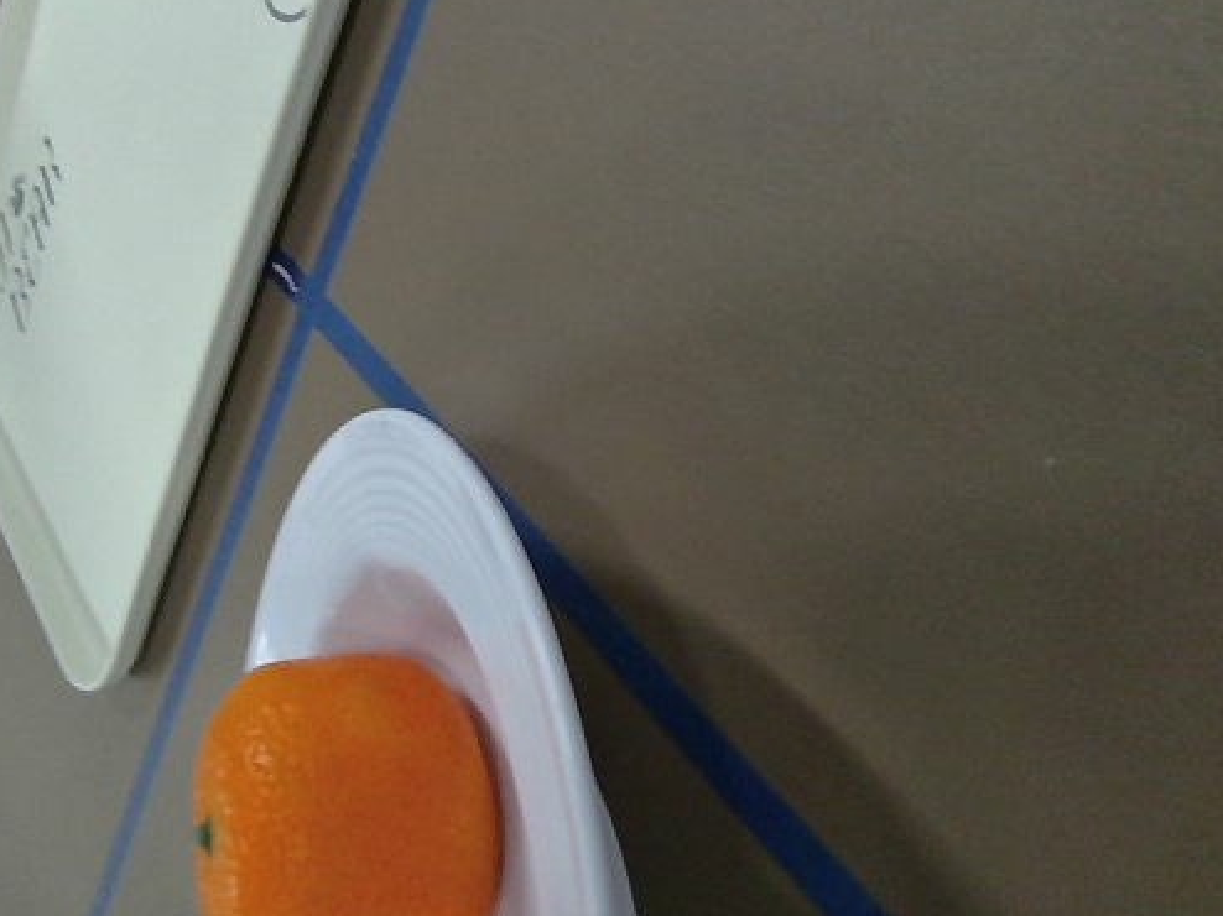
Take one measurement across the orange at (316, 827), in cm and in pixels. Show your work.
Actual span: about 5.3 cm
Edge pixels: (197, 838), (495, 813)
Apparent span = sqrt((495 - 197)^2 + (838 - 813)^2) = 299 px
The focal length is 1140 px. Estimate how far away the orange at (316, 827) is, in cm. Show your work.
Depth = focal length * actual span / apparent span = 1140 * 5.3 / 299 = 20.2 cm
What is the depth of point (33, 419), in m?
0.495
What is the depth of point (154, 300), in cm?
40.5
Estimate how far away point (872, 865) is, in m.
0.190
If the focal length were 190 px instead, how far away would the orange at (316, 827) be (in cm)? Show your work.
Depth = focal length * actual span / apparent span = 190 * 5.3 / 299 = 3.4 cm
